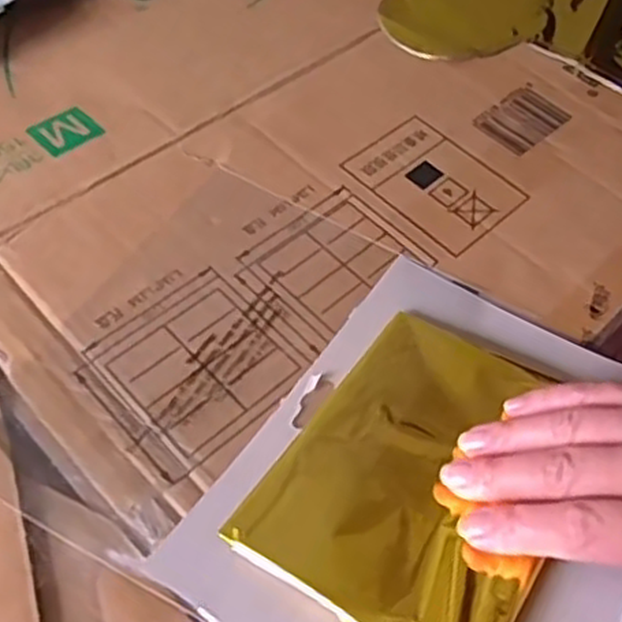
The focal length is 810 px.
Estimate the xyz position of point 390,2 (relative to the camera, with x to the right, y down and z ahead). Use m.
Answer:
(0.055, -0.215, 0.547)

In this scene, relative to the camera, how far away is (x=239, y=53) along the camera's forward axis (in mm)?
526

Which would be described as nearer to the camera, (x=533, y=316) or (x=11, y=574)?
(x=11, y=574)

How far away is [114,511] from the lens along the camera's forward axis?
1.157 ft

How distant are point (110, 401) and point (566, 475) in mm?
200

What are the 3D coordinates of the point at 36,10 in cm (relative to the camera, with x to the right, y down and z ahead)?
(-18.7, -20.5, 55.7)

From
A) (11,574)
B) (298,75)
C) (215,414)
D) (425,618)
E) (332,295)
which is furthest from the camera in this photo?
(298,75)

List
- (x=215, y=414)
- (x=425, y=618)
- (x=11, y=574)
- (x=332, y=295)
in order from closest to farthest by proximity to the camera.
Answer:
(x=425, y=618) → (x=11, y=574) → (x=215, y=414) → (x=332, y=295)

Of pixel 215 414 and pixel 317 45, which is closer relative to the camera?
pixel 215 414

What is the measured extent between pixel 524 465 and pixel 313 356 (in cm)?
12.0

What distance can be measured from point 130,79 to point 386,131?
0.536 ft

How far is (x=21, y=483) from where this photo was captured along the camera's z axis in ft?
1.18

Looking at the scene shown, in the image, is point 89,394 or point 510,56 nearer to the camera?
point 89,394

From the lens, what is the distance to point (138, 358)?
39.0cm

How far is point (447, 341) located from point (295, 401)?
0.252 feet

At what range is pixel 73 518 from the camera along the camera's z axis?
35.3 cm

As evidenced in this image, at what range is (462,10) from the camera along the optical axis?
56.6 centimetres

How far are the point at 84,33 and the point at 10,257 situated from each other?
198mm

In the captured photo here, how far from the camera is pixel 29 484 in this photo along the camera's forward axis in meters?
0.36

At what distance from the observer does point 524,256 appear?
0.43 m

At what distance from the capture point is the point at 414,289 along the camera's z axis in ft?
1.36

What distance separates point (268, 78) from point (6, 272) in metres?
0.20

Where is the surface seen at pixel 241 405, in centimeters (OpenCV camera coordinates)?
(-3.1, 4.2, 37.6)
